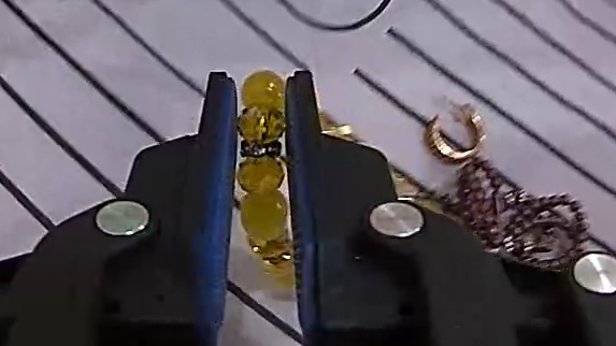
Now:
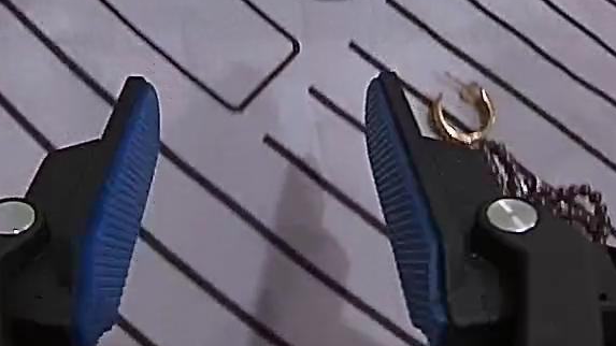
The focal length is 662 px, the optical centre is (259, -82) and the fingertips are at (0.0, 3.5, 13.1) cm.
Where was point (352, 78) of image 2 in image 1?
[356, 103]
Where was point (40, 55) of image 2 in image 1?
[79, 86]
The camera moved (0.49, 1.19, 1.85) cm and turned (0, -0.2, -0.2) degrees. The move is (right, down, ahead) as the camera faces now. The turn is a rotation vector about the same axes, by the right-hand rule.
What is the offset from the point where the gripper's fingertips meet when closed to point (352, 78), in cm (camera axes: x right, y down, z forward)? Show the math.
Same point in image 1: (356, 103)
Lens distortion: too large to triangulate
Depth by eye ≈ 16.6 cm
Right of the camera = (x − centre x) × depth / focal length = (352 − 259) × 16.6 / 662 = 2.3 cm
Down from the camera = (y − centre y) × depth / focal length = (78 − (-82)) × 16.6 / 662 = 4.0 cm
Offset = (right, down, depth) − fingertips = (2.3, 4.0, 16.6) − (0.0, 3.5, 13.1) = (2.3, 0.5, 3.5) cm
Between the fingers? no
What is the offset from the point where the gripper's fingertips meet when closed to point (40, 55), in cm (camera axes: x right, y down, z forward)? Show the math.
Same point in image 1: (79, 86)
Lens distortion: noticeable, but triangulation still works here
Corrected for the turn = (79, 86) rotated by (0, 0.2, 0.2) degrees = (81, 85)
Disparity in x = 81 − 40 = 41 px
Pixels from centre = 81 − 259 = -178 px
Depth = (focal length × move right − pixels from centre × move ahead) / disparity = (662 × 0.49 − (-178) × 1.85) / 41 = (324.38 − (-329.3)) / 41 = 653.68 / 41 = 15.9 cm
Right of the camera ≈ -5.6 cm
Down from the camera ≈ 3.5 cm
Offset = (right, down, depth) − fingertips = (-5.6, 3.5, 15.9) − (0.0, 3.5, 13.1) = (-5.6, 0.0, 2.8) cm
Between the fingers? no
